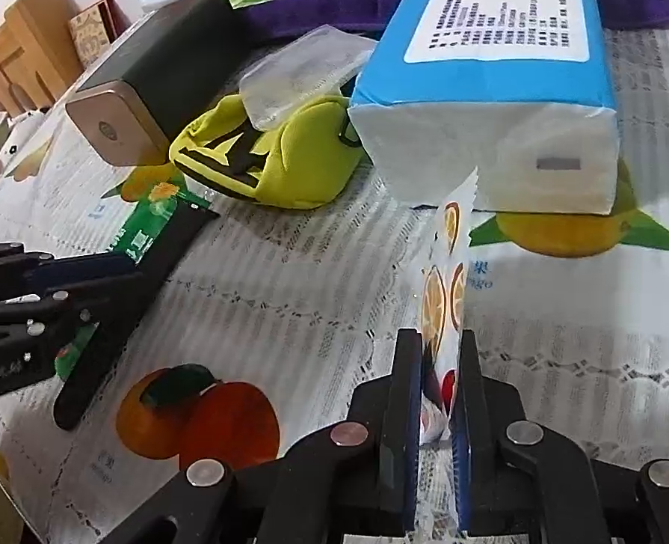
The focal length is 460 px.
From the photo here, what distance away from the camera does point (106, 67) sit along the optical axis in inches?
10.62

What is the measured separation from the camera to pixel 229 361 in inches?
6.98

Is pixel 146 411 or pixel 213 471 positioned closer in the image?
pixel 213 471

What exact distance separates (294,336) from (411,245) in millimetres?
56

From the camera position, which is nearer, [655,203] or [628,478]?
[628,478]

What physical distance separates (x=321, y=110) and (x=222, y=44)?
15.7 centimetres

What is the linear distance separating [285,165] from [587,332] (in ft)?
0.429

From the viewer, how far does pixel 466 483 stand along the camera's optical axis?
70mm

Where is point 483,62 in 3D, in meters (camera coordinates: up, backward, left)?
(0.068, -0.132, -0.046)

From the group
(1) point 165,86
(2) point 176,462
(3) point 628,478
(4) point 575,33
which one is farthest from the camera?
(1) point 165,86

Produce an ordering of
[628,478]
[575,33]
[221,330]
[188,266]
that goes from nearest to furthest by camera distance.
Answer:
[628,478]
[575,33]
[221,330]
[188,266]

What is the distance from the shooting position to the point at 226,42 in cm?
29.9

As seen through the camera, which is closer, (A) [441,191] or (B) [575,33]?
(B) [575,33]

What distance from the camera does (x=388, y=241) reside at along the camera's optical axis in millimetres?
178

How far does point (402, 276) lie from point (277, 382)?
0.197 feet

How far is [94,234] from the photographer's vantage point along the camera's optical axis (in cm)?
26.7

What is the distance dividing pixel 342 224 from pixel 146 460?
5.09 inches

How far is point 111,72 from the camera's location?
0.256 metres

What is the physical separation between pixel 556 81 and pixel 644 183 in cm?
6.7

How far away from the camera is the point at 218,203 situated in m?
0.232

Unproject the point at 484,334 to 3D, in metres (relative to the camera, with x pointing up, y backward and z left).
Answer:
(-0.021, -0.143, -0.048)

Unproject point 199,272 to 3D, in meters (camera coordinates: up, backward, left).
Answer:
(-0.001, -0.210, 0.063)

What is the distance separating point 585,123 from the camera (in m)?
0.116
